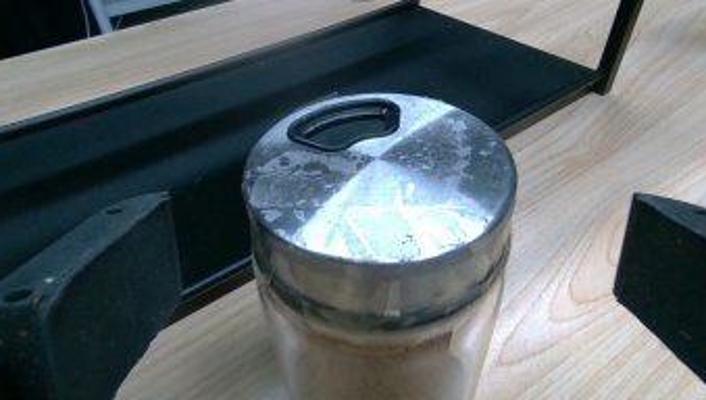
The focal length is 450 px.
Out of the spot at (x=194, y=367) and the spot at (x=521, y=263), the one further from the camera is the spot at (x=521, y=263).
Out of the spot at (x=538, y=240) and the spot at (x=430, y=171), the one further from the camera is the spot at (x=538, y=240).
Out of the spot at (x=675, y=44) and the spot at (x=134, y=98), the one further from the camera is the spot at (x=675, y=44).
From the spot at (x=538, y=240) to the spot at (x=194, y=367) it is 14 cm.
